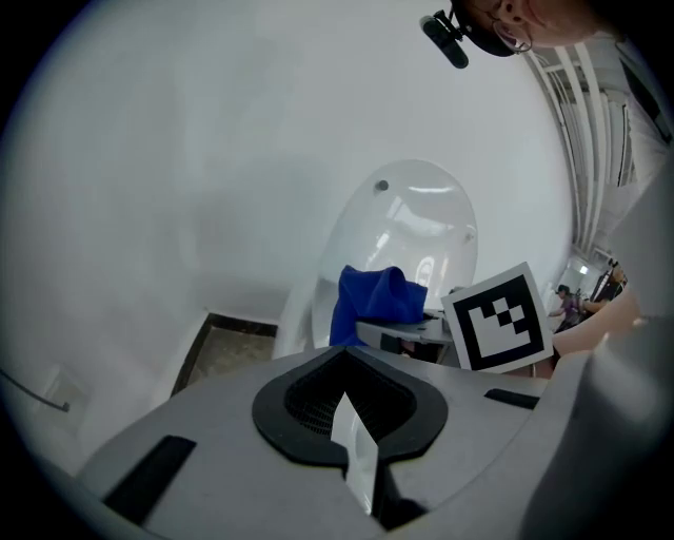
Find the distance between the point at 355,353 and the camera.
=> It's 9.4 centimetres away.
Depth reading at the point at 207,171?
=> About 37.1 centimetres.
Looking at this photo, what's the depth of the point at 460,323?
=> It's 9.0 centimetres away.
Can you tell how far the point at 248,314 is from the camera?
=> Its depth is about 64.4 centimetres.
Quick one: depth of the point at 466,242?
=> That's 31.2 centimetres.
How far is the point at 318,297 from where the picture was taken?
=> I'd estimate 25.4 centimetres.
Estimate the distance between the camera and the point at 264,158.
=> It's roughly 39.9 centimetres from the lens.
